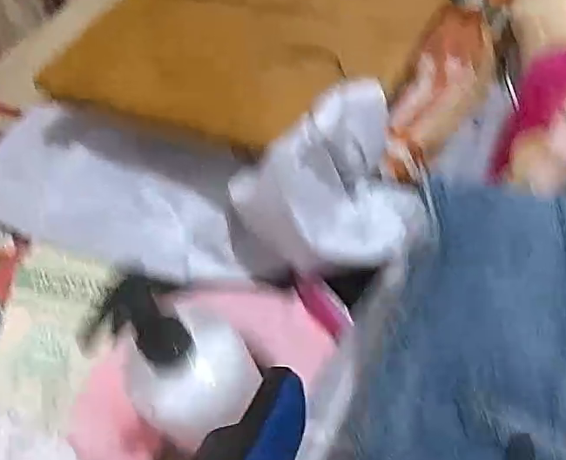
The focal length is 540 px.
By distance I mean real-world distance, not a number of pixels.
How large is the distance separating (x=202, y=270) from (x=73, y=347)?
0.12 m

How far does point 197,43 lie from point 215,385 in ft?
1.04

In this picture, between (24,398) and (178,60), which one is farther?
(178,60)

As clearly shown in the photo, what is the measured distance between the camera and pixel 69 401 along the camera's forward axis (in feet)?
1.22

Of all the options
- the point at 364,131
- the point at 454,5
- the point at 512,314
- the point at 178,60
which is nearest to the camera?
the point at 512,314

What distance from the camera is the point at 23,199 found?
49.9 cm

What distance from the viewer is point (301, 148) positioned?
0.32m

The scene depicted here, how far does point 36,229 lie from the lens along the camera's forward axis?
47.3cm

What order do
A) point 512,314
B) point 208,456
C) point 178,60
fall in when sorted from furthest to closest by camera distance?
1. point 178,60
2. point 512,314
3. point 208,456

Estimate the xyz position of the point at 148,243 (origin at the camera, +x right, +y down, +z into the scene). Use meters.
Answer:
(-0.114, 0.010, 0.439)

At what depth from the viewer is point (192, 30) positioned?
47.2 cm

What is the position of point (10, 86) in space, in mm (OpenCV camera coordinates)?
(-450, -219, 755)

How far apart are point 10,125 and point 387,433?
2.351 ft

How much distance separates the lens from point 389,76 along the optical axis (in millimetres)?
407

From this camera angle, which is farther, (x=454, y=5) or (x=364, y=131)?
(x=454, y=5)

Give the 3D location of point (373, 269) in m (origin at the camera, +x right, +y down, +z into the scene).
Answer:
(0.059, 0.026, 0.350)

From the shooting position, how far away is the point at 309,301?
0.34 meters

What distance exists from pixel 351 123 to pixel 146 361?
19.9 centimetres

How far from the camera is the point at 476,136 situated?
0.41 metres

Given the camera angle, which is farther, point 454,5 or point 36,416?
point 454,5

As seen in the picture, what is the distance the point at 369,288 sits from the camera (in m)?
0.34

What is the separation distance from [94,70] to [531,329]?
0.43m

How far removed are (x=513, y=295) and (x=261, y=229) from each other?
19.9 centimetres
